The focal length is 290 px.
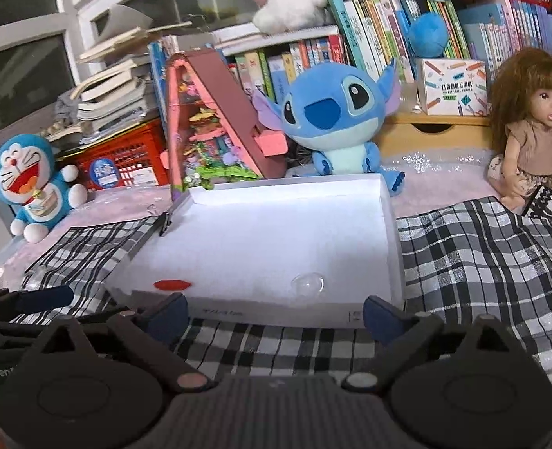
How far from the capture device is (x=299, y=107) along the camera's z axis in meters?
0.360

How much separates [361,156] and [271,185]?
0.441 ft

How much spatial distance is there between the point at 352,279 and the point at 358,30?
422 millimetres

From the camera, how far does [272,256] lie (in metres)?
0.323

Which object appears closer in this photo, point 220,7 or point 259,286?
point 259,286

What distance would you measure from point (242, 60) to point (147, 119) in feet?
0.696

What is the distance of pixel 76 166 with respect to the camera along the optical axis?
0.597 metres

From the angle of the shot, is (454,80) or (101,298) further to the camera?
(454,80)

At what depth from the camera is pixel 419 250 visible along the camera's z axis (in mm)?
282

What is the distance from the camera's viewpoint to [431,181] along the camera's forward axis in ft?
1.293

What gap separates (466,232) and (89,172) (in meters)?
0.764

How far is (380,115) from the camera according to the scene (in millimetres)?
353

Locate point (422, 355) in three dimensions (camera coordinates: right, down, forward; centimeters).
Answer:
(4.0, 3.5, 6.6)

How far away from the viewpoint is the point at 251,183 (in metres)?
0.428

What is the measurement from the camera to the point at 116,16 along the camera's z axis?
435 mm

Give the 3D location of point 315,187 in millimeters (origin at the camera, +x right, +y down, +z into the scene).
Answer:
(55, -52, 402)

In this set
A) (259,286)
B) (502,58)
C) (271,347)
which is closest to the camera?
(271,347)
